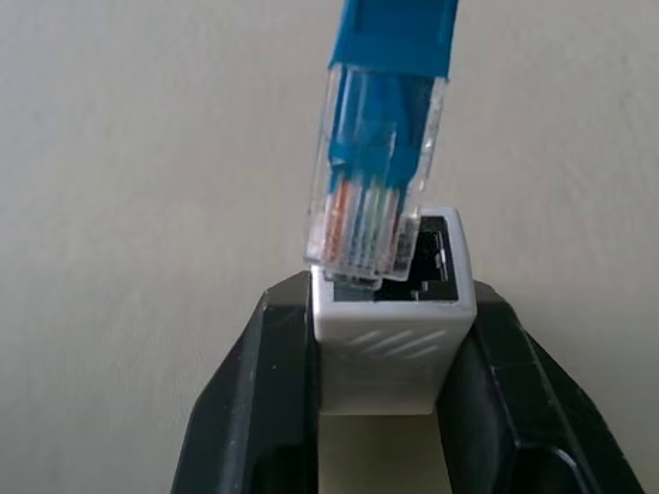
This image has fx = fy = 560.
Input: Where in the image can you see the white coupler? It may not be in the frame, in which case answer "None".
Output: (x=392, y=320)
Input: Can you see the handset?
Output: nope
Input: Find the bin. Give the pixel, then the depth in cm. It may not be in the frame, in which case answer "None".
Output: None
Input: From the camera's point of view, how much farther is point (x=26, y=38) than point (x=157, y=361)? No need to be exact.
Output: 5 cm
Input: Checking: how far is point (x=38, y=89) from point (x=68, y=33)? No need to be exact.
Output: 2 cm
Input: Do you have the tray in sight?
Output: nope
